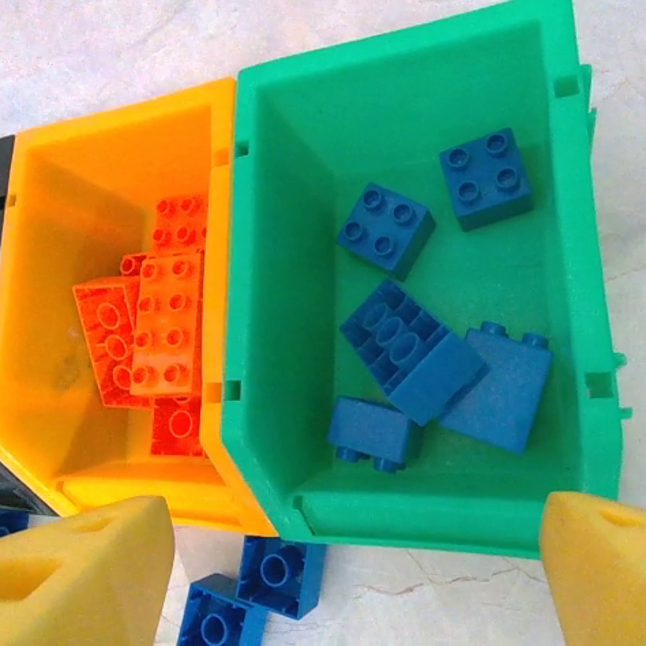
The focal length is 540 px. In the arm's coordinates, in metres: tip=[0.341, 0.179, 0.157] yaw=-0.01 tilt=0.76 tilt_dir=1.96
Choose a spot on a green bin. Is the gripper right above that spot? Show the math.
Green bin: at (583, 266)
Spot straight below the gripper: (460, 483)
Error right in the picture: about 0.045 m
Error up in the picture: about 0.061 m
Picture right, in the arm's axes = (cos(yaw), sin(yaw)) = (cos(-0.01), sin(-0.01)) = (1.000, -0.010)
Picture up, in the arm's axes = (-sin(yaw), cos(yaw)) = (0.010, 1.000)
Move = error right * picture right + error up * picture up = 0.045 * (1.000, -0.010) + 0.061 * (0.010, 1.000) = (0.046, 0.061) m
Goal = tip + move = (0.341, 0.179) + (0.046, 0.061) = (0.387, 0.240) m
Distance to move = sqrt(0.046^2 + 0.061^2) = 0.076 m
Lined up (within 0.02 m)? 0.076 >= 0.02, so no
